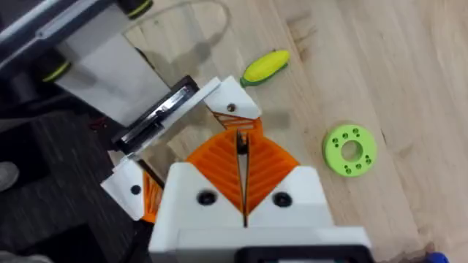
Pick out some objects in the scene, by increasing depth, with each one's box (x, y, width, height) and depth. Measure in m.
1. yellow corn toy: [240, 50, 50, 38]; 0.419 m
2. green ring: [322, 125, 55, 53]; 0.453 m

